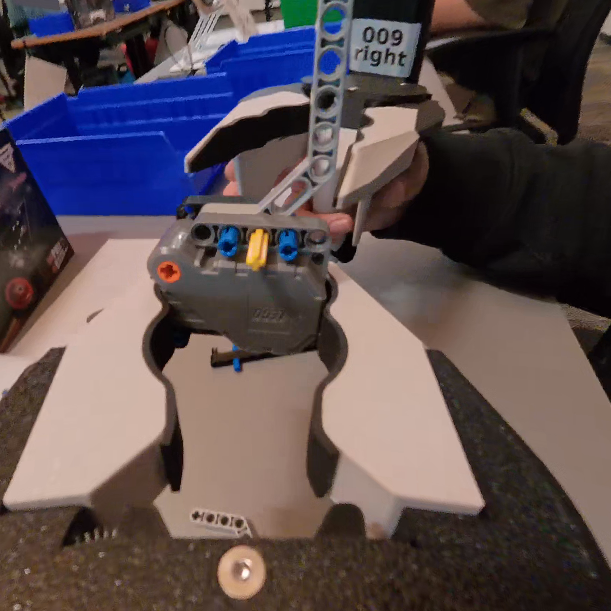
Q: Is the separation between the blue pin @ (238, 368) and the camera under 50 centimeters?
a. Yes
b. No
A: a
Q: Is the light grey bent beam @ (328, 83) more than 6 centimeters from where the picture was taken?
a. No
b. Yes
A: b
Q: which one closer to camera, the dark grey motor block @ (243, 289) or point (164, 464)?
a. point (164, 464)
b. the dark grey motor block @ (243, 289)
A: a
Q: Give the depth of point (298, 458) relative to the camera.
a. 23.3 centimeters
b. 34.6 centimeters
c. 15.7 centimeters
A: a
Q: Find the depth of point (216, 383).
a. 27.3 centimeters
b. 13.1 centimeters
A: a
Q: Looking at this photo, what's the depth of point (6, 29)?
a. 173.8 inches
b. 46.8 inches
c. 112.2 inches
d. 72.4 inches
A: c
